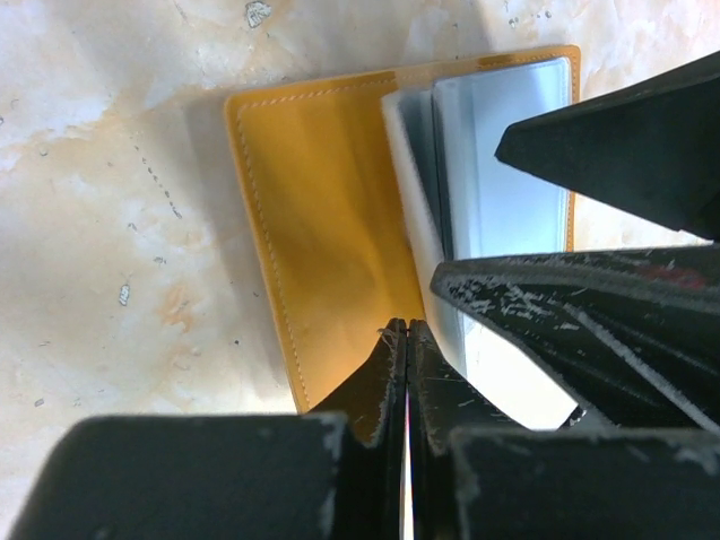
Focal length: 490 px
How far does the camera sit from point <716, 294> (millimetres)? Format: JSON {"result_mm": 77}
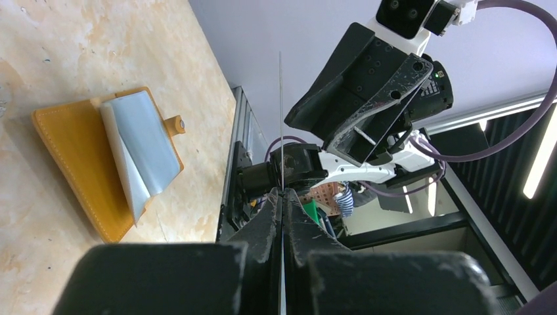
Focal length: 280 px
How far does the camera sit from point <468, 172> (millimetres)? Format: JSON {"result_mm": 3877}
